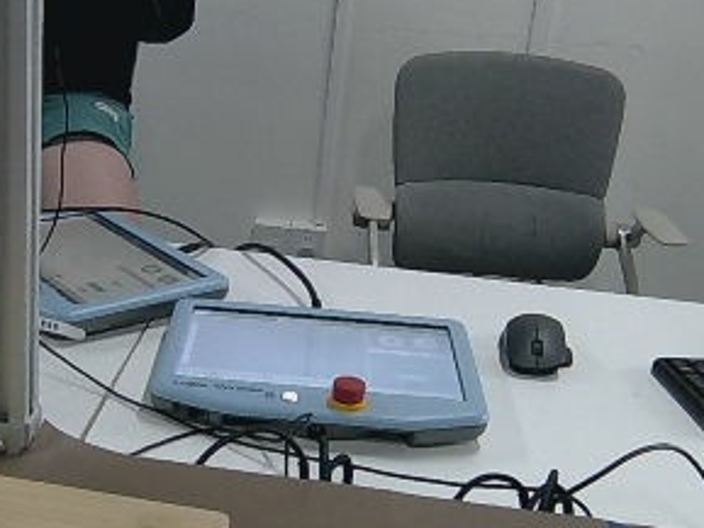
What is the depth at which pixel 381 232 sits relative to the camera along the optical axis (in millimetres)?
2139

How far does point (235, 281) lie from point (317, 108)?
1382 millimetres

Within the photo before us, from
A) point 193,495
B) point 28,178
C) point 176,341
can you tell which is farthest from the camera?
point 176,341

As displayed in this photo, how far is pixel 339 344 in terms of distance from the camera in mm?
1104

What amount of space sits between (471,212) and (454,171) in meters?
0.106

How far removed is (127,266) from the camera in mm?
1223

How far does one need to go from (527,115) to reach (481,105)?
0.092 meters

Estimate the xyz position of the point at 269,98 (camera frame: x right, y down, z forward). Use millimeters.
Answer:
(-192, -382, 2600)

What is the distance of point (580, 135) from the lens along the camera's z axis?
87.75 inches

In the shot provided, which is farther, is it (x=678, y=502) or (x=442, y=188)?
(x=442, y=188)

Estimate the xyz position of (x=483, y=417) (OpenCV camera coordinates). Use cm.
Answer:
(11.3, 13.3, 98.8)

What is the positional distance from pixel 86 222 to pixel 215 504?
0.736 meters

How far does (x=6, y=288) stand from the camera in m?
0.654

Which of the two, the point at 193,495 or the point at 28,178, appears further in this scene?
the point at 193,495

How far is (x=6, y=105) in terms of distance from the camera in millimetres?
617

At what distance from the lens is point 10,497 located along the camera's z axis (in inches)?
24.63

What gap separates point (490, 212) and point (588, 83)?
1.001ft

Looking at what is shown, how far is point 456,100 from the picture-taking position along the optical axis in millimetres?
2188

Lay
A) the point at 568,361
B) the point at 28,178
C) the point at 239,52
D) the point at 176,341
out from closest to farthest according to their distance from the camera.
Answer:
the point at 28,178
the point at 176,341
the point at 568,361
the point at 239,52

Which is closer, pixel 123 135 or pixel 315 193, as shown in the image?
pixel 123 135

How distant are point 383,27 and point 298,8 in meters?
0.195

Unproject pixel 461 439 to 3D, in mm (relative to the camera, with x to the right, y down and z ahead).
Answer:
(95, 154, 998)

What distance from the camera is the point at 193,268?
4.042 ft
